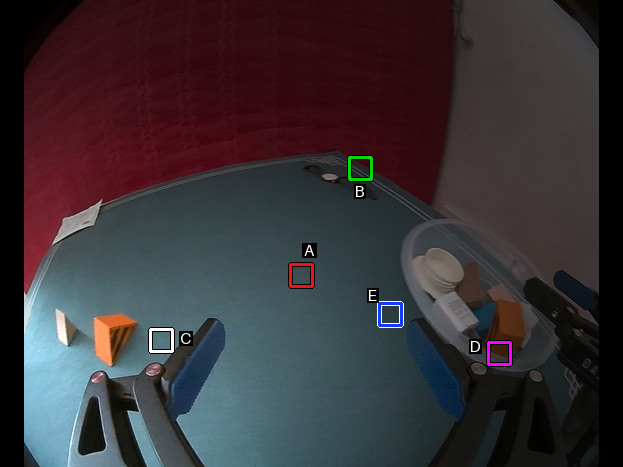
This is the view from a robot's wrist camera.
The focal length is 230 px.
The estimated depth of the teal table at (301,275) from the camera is 0.240 meters.
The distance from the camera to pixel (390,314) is 0.199 meters.
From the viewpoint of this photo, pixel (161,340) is 0.163 meters away.
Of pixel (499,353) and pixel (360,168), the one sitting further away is pixel (360,168).
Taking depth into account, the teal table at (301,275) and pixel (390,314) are 0.098 meters apart.
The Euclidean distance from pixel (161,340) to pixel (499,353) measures 0.306 meters.
